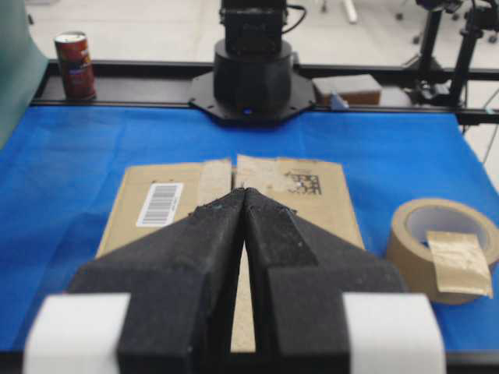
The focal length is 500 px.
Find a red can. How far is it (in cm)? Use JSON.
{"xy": [74, 53], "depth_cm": 74.6}
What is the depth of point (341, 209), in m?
0.404
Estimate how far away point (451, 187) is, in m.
0.617
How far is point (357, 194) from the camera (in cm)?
59.7
